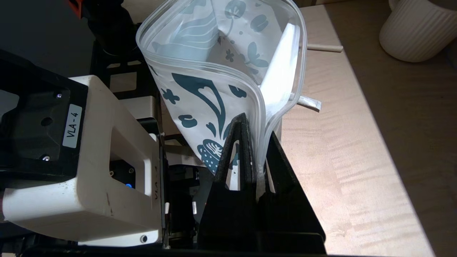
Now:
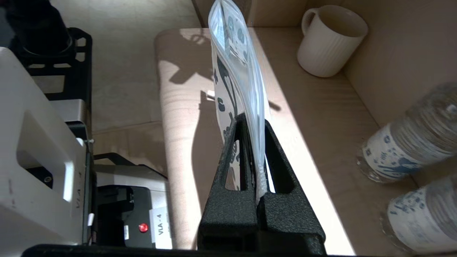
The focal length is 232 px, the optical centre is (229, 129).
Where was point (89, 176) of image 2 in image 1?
[162, 167]
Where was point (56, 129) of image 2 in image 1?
[135, 134]
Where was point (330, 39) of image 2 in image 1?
[430, 16]
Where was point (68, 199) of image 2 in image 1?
[148, 193]
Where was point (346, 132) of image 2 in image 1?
[441, 133]
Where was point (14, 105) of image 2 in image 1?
[103, 127]
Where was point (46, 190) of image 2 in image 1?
[132, 193]
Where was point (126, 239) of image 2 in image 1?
[194, 213]
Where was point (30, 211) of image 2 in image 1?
[123, 214]
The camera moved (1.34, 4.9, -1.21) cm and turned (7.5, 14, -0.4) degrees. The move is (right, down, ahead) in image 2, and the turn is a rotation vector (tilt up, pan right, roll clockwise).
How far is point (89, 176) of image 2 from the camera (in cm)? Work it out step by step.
In image 1: (162, 167)
Lens distortion: small
Without the rotation = (162, 167) rotated by (-7.5, -14, 0.4) degrees = (90, 205)
Shift in y = 205 - 176 = 29 px
Pixels from centre = 205 - 129 = 76 px
Depth = (focal length * move down - pixels from centre * move ahead) / shift = (232 * 4.9 - 76 * (-1.21)) / 29 = (1136.8 - (-91.96)) / 29 = 1228.76 / 29 = 42.4 cm
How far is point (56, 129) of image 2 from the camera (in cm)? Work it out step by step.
In image 1: (135, 134)
Lens distortion: small
Without the rotation = (135, 134) rotated by (-7.5, -14, 0.4) degrees = (58, 167)
Shift in y = 167 - 129 = 38 px
Pixels from centre = 167 - 129 = 38 px
Depth = (focal length * move down - pixels from centre * move ahead) / shift = (232 * 4.9 - 38 * (-1.21)) / 38 = (1136.8 - (-45.98)) / 38 = 1182.78 / 38 = 31.1 cm
